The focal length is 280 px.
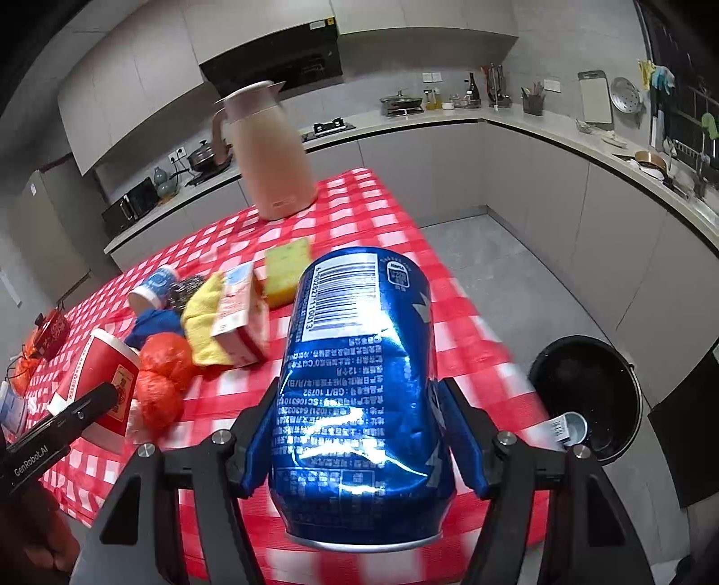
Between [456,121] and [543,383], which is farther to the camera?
[456,121]

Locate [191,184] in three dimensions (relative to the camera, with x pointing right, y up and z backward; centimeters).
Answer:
(-121.8, 89.9, -155.5)

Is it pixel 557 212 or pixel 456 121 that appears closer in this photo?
pixel 557 212

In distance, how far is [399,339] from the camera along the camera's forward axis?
0.324 feet

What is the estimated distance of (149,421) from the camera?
197 millimetres

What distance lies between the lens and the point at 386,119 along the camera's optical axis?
1.56 m

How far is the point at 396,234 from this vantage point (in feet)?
1.17

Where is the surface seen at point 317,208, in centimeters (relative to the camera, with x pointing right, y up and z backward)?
(-8.2, 18.7, -48.0)

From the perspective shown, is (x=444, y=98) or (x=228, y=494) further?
(x=444, y=98)

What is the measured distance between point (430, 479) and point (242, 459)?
0.186ft

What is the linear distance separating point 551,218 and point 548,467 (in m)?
1.62

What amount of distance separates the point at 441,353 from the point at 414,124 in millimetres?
1749

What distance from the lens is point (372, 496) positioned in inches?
2.60

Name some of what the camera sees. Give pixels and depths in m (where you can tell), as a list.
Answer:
- dented blue drink can (359, 383): 0.089 m
- red cup (96, 383)
- small cup (573, 427): 0.437 m
- black trash bin (589, 400): 0.416 m

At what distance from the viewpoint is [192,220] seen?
5.127 feet

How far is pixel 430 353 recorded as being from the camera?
10.3 centimetres

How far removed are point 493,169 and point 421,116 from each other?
615mm

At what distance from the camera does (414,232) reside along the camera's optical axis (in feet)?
1.16
